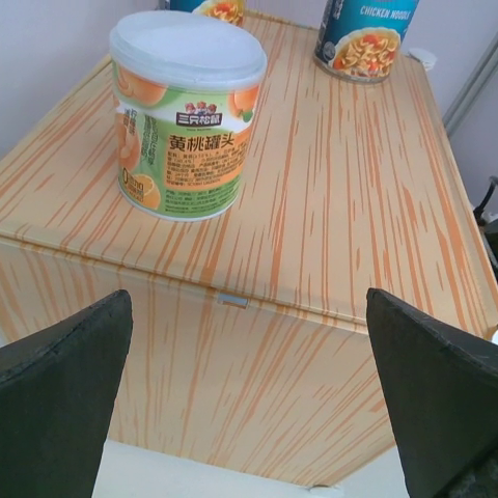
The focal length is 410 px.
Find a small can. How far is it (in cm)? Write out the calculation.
Pixel: (362, 31)
Edge pixels: (322, 24), (399, 43)
Apparent size = √((399 − 322)² + (43 − 24)²) = 79 px
Actual size ≈ 7.8 cm
Depth = focal length × actual size / apparent size = 410 × 7.8 / 79 = 40.5 cm
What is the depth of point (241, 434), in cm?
34.6
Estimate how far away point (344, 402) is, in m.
0.270
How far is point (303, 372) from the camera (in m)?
0.250
